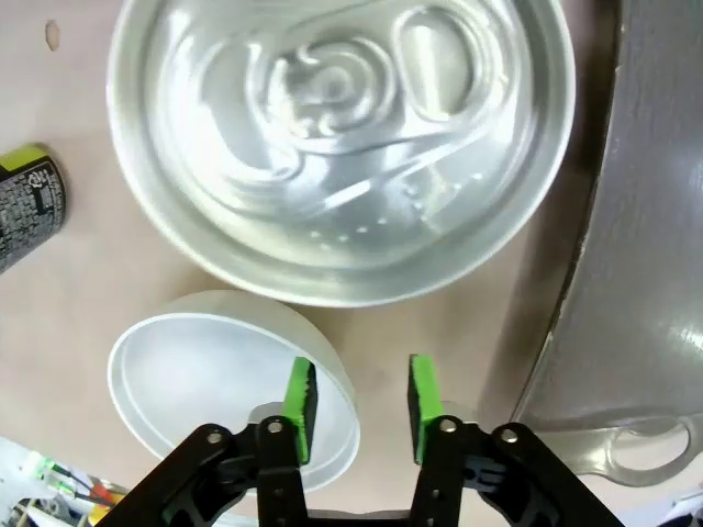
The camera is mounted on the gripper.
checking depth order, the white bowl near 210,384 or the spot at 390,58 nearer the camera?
That would be the spot at 390,58.
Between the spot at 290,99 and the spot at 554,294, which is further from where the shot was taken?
The spot at 554,294, it's more distant.
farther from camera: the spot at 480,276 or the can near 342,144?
The spot at 480,276 is farther.
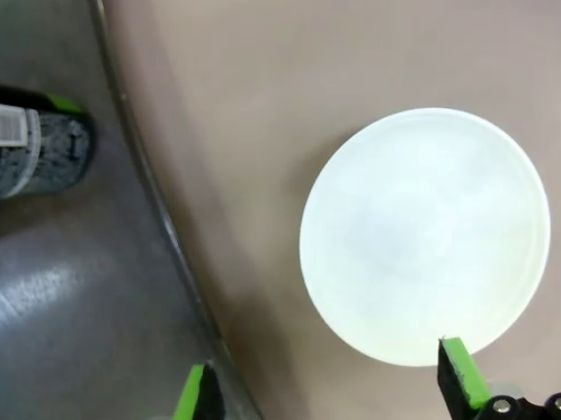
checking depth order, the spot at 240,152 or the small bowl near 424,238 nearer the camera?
That would be the small bowl near 424,238.
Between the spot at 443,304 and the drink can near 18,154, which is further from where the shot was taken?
The spot at 443,304, it's more distant.
